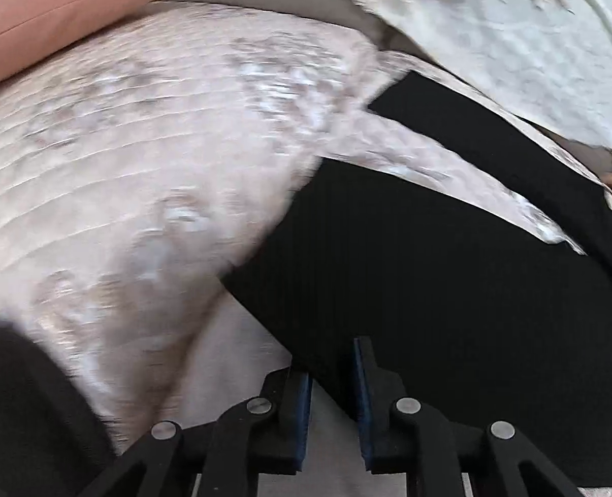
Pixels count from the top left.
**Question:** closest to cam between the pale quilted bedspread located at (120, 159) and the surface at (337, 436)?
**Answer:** surface at (337, 436)

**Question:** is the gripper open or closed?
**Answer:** partly open

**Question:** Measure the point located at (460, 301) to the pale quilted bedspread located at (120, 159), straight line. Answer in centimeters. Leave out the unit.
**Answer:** 20.8

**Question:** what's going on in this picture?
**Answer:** a robot gripper is reaching toward a black piece of fabric lying on a pale, shiny quilted cover.

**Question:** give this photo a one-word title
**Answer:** fabric

